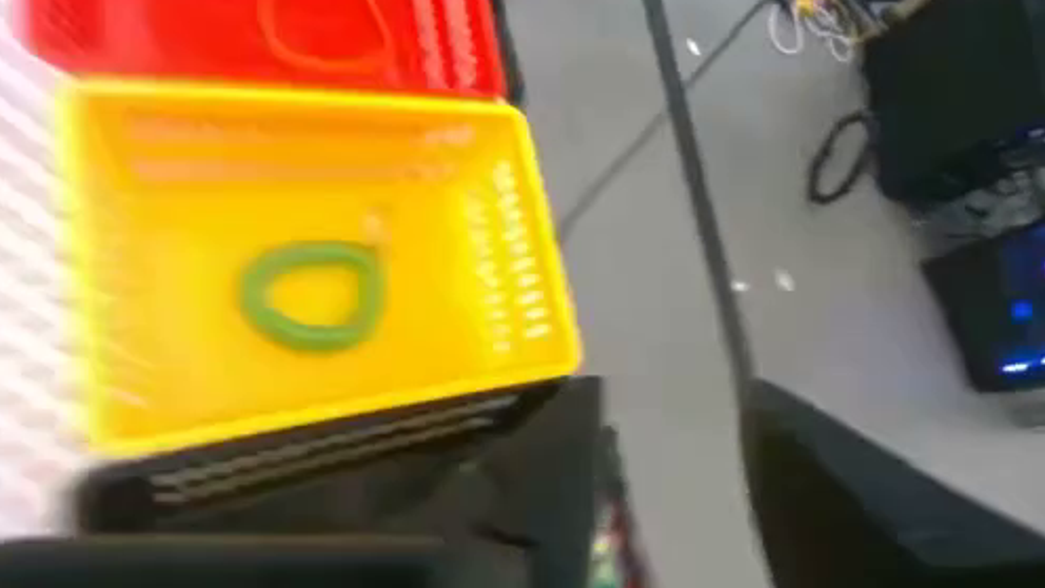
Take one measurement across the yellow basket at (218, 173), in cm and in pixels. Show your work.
Real size ≈ 15.0 cm
Opposite edges: (75, 270), (551, 226)
Size in pixels = √((551 - 75)² + (270 - 226)²) = 478 px
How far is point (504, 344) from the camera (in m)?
0.287
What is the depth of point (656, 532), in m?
1.419
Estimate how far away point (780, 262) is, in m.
1.886
